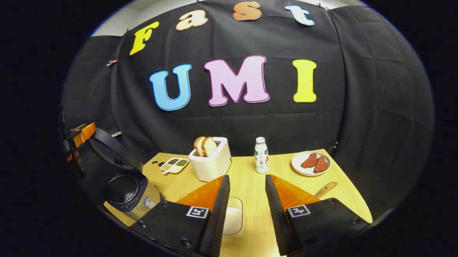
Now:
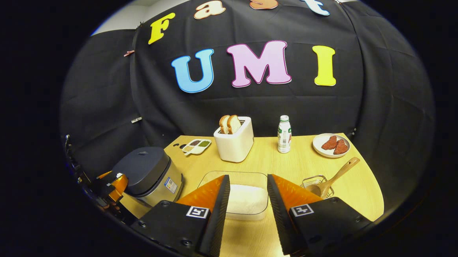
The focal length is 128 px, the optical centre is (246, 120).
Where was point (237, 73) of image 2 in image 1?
[213, 91]
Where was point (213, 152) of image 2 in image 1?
[191, 172]
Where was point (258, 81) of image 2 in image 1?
[235, 100]
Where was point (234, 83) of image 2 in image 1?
[211, 101]
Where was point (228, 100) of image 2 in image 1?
[205, 118]
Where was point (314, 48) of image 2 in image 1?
[294, 62]
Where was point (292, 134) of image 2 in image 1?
[270, 154]
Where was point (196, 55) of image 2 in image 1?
[173, 70]
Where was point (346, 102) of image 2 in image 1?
[326, 116]
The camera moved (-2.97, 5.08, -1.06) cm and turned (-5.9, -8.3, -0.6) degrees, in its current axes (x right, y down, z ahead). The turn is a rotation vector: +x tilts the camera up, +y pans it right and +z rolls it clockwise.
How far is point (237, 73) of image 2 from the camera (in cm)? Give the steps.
Match in image 1: (213, 91)
Lens distortion: too large to triangulate
Depth by eye ≈ 72.3 cm
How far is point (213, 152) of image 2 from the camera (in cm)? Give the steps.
Match in image 1: (191, 172)
Lens distortion: too large to triangulate
Depth by eye ≈ 64.9 cm
